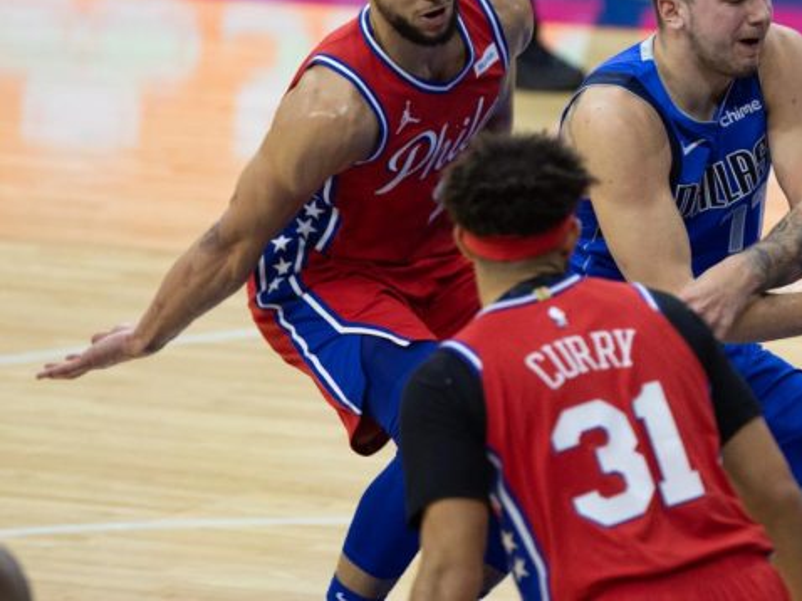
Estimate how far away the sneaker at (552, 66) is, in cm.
2357.8
